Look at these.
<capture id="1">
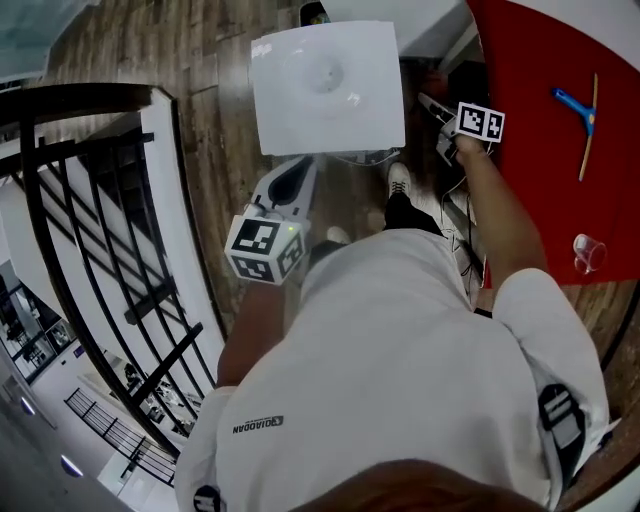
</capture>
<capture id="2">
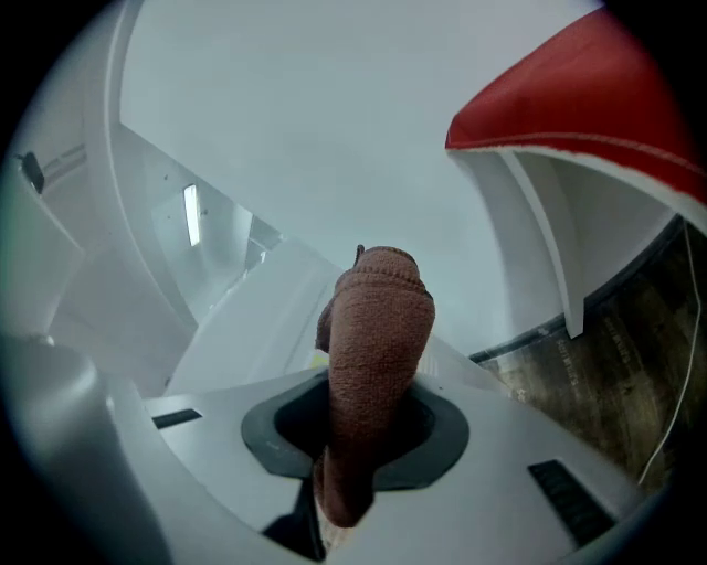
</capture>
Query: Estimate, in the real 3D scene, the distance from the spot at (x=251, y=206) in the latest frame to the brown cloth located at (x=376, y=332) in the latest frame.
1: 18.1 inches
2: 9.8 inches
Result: 1: 18.1 inches
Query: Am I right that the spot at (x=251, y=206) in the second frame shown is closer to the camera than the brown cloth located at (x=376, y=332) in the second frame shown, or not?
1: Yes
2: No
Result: 2: No
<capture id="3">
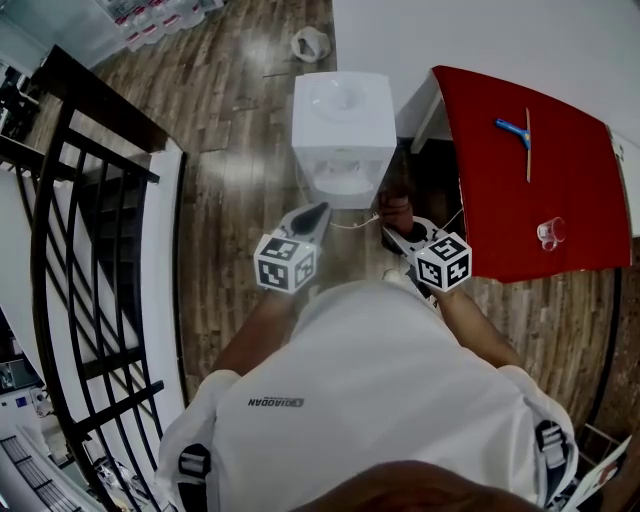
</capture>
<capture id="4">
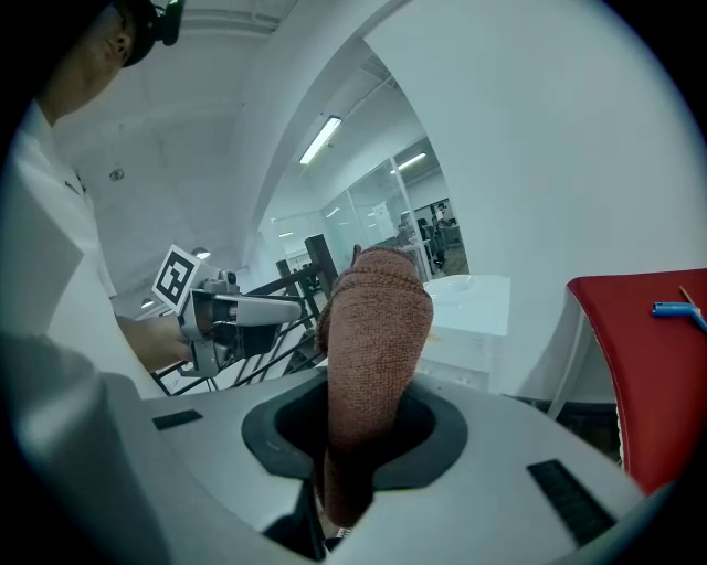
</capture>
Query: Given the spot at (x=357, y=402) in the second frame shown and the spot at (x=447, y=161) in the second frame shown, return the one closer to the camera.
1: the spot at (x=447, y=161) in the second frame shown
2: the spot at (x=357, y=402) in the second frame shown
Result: 2: the spot at (x=357, y=402) in the second frame shown
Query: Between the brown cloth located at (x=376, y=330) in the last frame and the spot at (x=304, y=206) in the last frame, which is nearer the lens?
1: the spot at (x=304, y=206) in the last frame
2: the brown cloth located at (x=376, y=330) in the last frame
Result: 2: the brown cloth located at (x=376, y=330) in the last frame
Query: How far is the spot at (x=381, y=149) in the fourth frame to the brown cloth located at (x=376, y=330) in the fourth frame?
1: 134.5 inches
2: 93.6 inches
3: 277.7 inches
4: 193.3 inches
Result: 1: 134.5 inches
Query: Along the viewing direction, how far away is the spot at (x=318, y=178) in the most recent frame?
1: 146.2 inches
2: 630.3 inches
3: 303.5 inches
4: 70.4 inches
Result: 1: 146.2 inches
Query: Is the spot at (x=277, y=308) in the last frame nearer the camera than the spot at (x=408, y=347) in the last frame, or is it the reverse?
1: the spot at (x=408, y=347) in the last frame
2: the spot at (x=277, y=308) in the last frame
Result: 1: the spot at (x=408, y=347) in the last frame
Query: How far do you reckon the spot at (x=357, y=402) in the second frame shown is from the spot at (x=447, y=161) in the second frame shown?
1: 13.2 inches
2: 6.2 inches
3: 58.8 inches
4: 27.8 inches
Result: 1: 13.2 inches
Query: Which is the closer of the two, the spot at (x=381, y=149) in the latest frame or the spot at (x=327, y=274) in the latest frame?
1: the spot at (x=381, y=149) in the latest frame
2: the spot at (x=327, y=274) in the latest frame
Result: 2: the spot at (x=327, y=274) in the latest frame
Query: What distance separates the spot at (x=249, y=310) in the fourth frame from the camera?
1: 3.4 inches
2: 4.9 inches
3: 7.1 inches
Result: 3: 7.1 inches
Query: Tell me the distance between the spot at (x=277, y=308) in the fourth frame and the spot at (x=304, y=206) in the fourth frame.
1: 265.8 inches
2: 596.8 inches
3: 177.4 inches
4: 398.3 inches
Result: 3: 177.4 inches
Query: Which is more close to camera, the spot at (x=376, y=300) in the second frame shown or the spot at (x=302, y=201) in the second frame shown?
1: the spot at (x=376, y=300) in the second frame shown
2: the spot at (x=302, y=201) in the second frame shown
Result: 1: the spot at (x=376, y=300) in the second frame shown
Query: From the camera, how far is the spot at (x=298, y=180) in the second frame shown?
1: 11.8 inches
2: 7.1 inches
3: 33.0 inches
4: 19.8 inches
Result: 1: 11.8 inches
